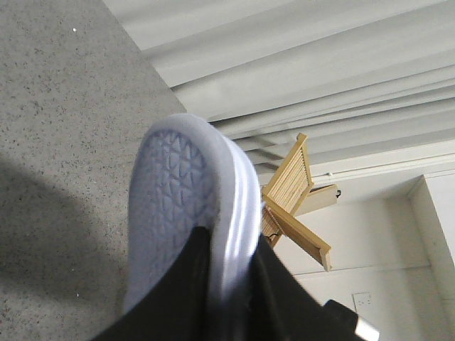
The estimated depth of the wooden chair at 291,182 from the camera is one hundred nine centimetres.
